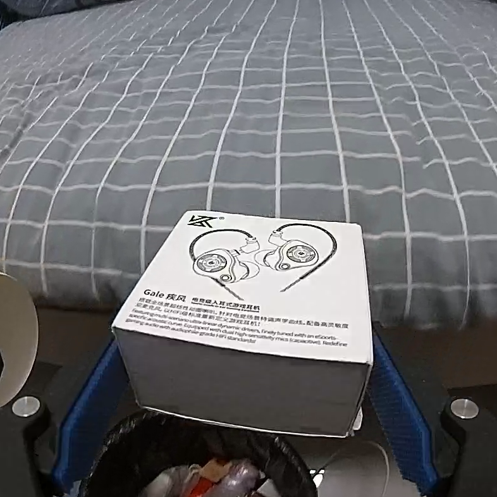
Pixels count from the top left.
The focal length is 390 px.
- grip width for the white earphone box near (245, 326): 0.070 meters
